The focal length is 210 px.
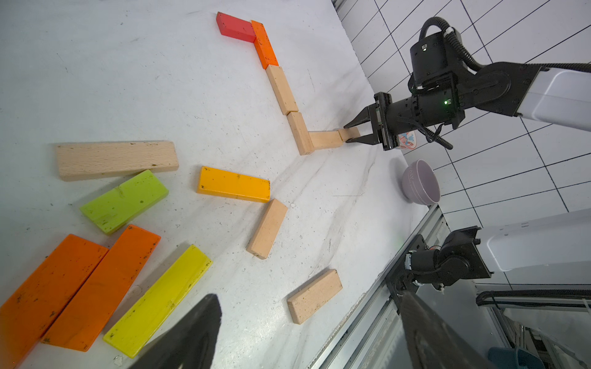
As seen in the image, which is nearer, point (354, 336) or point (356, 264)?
point (354, 336)

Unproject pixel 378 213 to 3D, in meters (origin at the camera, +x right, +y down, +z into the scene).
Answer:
(0.161, 0.060, 0.463)

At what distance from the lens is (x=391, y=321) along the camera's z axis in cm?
38.1

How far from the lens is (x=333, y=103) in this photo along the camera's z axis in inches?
19.52

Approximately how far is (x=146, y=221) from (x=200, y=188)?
0.193 feet

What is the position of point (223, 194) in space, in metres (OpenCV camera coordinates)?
(-0.103, 0.011, 0.260)

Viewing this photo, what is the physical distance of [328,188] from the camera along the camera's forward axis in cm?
39.0

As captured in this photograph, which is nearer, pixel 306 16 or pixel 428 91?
pixel 428 91

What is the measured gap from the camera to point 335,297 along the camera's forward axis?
0.325 m

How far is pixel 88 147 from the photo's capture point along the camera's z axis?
19.1 centimetres

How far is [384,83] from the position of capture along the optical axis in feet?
2.218

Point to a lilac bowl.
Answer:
(420,182)

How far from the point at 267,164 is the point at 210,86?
133 mm

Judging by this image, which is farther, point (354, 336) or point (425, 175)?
point (425, 175)

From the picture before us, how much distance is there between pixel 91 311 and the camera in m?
0.162

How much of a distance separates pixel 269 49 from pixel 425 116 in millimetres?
298

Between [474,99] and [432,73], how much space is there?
7.0cm

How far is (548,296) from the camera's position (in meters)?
0.517
